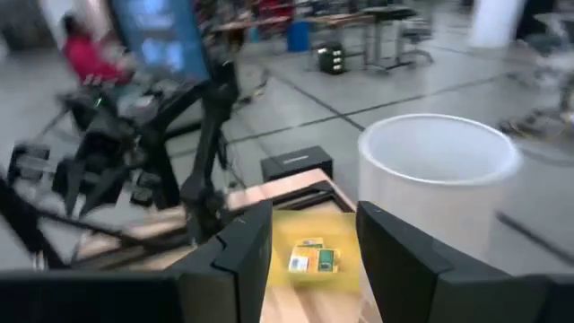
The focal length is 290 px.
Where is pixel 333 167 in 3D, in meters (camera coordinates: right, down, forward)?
(0.409, 0.045, 2.580)

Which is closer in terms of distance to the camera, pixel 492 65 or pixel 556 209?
pixel 556 209

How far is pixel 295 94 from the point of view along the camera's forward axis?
4.305 metres

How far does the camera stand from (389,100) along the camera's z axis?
3712 millimetres

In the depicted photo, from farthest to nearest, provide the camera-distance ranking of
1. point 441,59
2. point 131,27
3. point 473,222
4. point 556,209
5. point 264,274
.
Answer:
point 441,59 → point 556,209 → point 131,27 → point 473,222 → point 264,274

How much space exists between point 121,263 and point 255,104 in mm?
3484

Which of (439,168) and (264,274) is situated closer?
(264,274)

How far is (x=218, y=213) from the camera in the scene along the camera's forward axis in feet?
2.588

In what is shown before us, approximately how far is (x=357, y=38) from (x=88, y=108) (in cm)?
550.3

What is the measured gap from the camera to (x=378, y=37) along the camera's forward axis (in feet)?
16.144

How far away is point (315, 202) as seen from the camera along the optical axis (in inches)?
34.48

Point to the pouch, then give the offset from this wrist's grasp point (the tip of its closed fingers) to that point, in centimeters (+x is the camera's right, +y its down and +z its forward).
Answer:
(314, 256), offset (5.3, 20.0, 56.4)

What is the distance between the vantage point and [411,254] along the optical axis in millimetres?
66

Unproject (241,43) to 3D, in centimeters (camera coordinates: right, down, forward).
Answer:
(-81.2, -212.2, 516.8)

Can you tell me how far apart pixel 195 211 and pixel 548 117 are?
3778mm

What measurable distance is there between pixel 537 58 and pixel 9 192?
5.527 meters

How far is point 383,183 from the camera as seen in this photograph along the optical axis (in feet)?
1.000

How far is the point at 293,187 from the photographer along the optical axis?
95.7 cm
